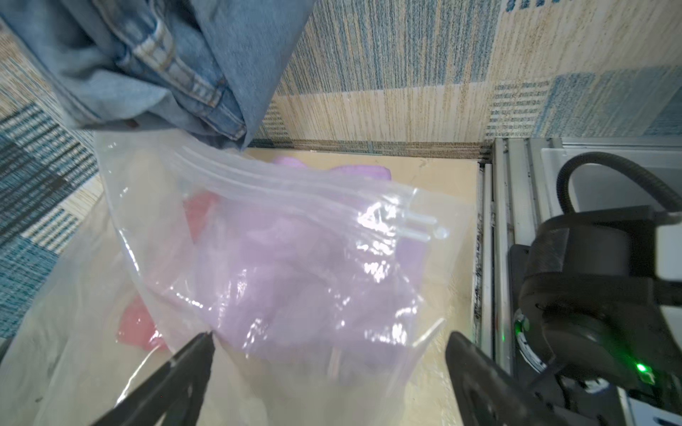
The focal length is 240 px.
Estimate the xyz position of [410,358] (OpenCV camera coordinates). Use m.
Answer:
(0.088, 0.156, 0.261)

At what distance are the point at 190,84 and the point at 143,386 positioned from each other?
0.476 feet

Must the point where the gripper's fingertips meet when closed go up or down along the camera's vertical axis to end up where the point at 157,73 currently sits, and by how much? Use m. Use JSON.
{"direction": "up", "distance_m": 0.119}

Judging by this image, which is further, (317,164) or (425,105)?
(317,164)

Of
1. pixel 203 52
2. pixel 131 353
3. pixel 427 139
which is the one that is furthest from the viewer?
pixel 427 139

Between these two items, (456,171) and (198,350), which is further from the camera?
(456,171)

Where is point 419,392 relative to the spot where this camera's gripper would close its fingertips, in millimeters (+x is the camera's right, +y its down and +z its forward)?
(92, 127, 148)

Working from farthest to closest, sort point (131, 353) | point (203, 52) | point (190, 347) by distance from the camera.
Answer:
point (131, 353) > point (203, 52) > point (190, 347)

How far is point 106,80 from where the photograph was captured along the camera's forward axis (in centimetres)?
12.4

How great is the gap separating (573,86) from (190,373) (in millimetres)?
502

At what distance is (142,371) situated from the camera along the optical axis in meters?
0.324

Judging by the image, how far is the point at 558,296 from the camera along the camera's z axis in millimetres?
157

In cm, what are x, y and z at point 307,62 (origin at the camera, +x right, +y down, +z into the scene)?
(-4.2, -25.6, 45.2)

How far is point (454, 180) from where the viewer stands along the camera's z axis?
0.388m

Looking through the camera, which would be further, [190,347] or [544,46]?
[544,46]

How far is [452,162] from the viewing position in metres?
0.414

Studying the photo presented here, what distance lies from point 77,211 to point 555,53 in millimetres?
867

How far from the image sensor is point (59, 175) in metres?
0.469

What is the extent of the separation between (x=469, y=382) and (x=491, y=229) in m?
0.308

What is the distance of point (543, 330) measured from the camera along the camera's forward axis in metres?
0.165

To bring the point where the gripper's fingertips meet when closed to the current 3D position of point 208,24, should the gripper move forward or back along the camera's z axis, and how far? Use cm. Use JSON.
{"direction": "forward", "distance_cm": 4.2}

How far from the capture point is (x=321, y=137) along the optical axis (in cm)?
57.6

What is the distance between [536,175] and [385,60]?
0.940 ft

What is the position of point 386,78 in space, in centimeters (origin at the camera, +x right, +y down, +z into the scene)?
(9.9, -20.9, 41.4)

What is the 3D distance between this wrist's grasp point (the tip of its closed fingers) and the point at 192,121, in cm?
16.1

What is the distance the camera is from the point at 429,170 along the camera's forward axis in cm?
41.4

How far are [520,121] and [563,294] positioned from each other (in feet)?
1.095
